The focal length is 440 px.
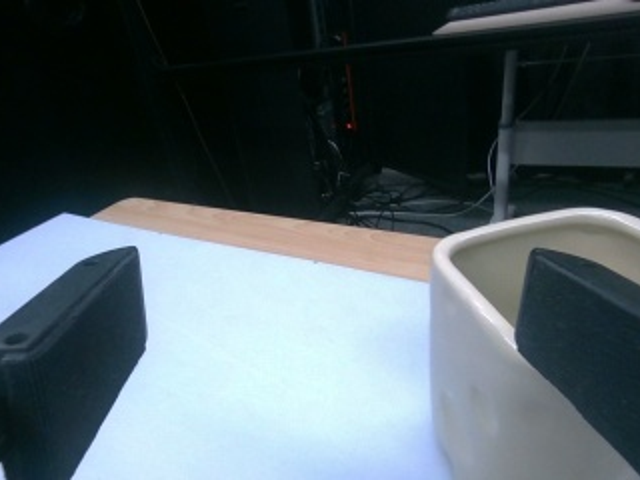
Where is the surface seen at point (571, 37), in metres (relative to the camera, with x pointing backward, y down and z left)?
(-0.845, -0.377, -0.464)

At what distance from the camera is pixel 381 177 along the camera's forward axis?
210.6 cm

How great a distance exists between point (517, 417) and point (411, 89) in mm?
1677

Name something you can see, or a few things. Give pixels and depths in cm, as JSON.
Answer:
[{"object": "cup", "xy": [499, 391], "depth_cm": 13.3}]

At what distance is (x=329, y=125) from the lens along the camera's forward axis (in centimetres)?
180.6

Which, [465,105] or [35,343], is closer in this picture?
[35,343]

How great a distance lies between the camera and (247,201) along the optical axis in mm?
1461

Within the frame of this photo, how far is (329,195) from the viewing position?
1707 mm

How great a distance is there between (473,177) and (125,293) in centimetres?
179.5

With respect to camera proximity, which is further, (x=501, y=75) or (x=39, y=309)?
(x=501, y=75)

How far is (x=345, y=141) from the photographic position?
1.91 metres

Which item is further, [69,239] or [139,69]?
[139,69]

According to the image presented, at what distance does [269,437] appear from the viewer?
231 millimetres

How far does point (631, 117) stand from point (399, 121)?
32.24 inches

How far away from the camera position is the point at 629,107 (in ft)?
5.43

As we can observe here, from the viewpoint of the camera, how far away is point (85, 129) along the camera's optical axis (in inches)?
45.04

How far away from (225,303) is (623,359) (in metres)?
0.30

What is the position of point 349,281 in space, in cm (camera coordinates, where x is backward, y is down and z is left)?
(-34.5, 3.2, -2.2)
